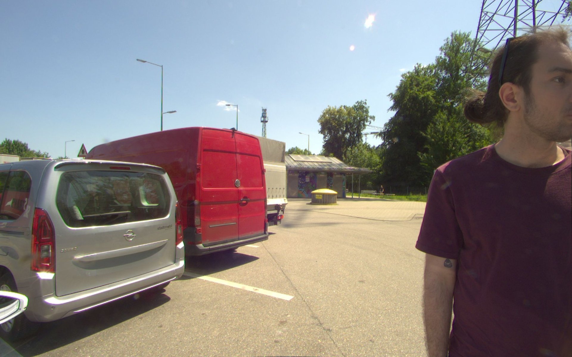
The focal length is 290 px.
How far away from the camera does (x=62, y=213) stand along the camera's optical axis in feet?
9.27

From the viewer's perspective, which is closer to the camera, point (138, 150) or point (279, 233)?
point (138, 150)

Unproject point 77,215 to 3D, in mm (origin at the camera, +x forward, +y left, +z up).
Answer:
(3035, 2165, -313)

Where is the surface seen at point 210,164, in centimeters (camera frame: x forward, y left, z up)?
(511, 133, 32)

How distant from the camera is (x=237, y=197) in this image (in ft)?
18.0

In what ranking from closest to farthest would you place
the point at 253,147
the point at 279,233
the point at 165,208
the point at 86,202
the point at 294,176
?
the point at 86,202
the point at 165,208
the point at 253,147
the point at 279,233
the point at 294,176

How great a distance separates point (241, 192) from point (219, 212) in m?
0.63

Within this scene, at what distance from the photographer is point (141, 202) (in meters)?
4.32

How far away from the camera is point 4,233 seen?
9.32 feet

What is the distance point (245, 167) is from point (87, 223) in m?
3.15

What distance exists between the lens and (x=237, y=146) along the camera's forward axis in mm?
5606

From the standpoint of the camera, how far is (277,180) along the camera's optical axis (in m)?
9.19

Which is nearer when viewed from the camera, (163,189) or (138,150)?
(163,189)

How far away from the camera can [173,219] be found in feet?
12.9

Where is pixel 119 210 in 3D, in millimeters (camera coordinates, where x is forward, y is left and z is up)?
(3232, 1851, -285)

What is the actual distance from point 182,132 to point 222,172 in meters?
0.98

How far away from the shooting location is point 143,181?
3.60 metres

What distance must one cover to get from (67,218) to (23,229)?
356mm

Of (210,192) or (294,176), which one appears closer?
(210,192)

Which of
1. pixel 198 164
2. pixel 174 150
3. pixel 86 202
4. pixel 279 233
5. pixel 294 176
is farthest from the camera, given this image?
pixel 294 176

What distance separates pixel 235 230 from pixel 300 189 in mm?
24047

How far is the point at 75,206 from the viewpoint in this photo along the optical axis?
122 inches

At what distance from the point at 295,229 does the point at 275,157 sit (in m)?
2.81
